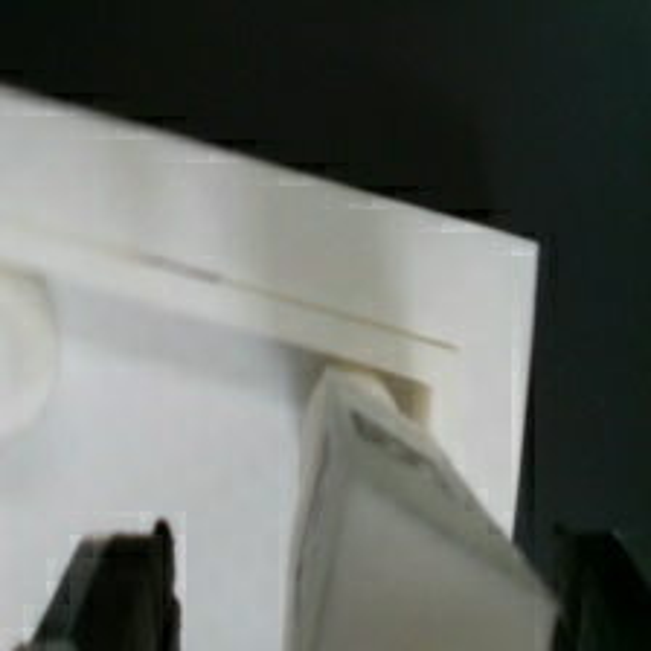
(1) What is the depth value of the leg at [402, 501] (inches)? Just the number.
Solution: 2.7
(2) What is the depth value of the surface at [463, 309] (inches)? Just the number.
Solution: 5.1
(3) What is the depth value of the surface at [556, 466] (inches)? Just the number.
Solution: 6.4
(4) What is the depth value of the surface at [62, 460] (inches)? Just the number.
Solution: 6.0
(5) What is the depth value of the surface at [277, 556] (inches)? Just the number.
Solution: 6.1
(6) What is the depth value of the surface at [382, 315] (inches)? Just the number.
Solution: 5.1
